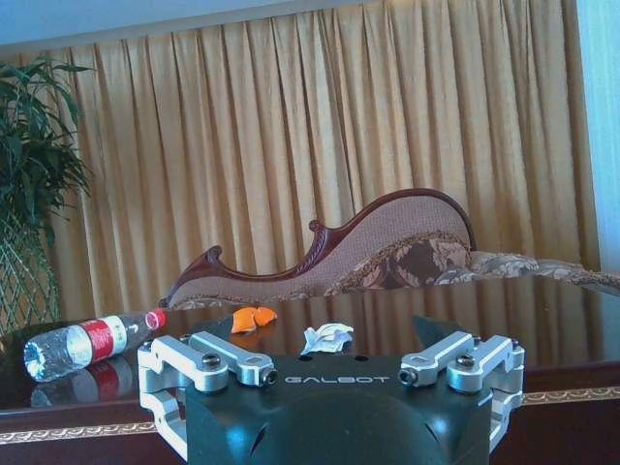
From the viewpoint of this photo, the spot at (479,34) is 2.46 meters away.
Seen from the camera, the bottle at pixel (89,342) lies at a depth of 0.53 meters.
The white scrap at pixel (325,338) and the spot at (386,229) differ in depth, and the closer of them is the white scrap at pixel (325,338).
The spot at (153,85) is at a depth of 2.58 meters.
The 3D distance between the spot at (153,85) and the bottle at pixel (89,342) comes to 2.47 meters.
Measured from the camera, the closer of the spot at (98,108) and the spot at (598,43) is the spot at (598,43).
